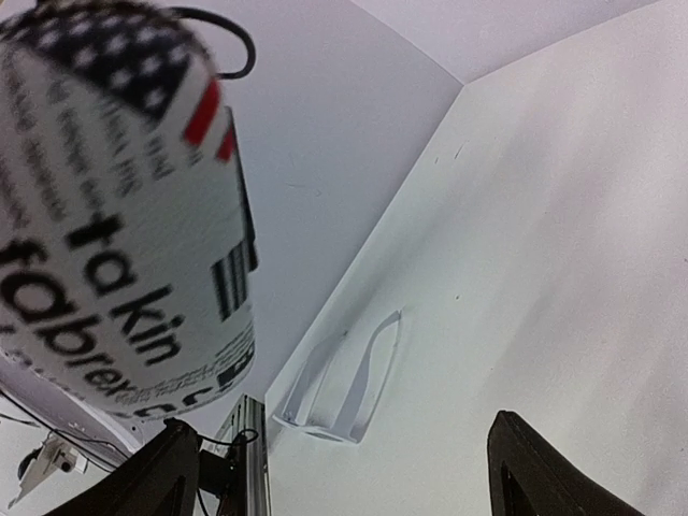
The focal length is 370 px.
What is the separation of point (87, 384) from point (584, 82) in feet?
1.426

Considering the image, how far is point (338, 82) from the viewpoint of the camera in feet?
2.072

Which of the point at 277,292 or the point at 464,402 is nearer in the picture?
the point at 464,402

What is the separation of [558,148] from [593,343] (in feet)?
0.650

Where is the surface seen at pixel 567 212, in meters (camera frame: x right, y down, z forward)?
(0.176, -0.035, 0.243)

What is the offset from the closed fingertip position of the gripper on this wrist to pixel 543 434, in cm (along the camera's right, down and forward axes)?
(11.5, 4.5, 7.3)

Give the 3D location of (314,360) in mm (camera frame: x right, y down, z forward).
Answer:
(-33, 154, 545)

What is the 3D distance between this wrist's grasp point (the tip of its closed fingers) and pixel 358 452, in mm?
252

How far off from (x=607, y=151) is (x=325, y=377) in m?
0.413

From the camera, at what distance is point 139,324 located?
0.066m

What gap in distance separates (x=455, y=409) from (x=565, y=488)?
0.660 ft

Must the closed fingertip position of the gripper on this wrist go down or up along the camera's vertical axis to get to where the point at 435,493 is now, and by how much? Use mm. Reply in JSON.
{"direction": "down", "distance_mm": 103}

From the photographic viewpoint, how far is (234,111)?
60.2cm

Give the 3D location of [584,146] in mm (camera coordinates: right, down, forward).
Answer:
(209, -94, 254)

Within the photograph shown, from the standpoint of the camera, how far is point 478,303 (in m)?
0.287

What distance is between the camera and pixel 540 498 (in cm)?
6.2

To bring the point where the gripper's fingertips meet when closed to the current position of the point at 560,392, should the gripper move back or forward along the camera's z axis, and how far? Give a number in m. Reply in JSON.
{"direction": "forward", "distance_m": 0.079}

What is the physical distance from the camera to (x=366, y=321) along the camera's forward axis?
1.514 ft

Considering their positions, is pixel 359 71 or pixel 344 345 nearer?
pixel 344 345

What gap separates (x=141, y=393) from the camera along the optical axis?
0.085 metres

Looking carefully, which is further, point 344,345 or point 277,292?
point 277,292

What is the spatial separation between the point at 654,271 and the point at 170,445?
232 millimetres

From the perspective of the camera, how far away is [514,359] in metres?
0.220

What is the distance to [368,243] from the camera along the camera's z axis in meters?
0.632

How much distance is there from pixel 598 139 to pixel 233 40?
607 millimetres

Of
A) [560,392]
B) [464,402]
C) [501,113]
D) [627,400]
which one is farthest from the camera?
[501,113]

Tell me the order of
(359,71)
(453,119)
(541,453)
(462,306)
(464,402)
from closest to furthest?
(541,453), (464,402), (462,306), (453,119), (359,71)
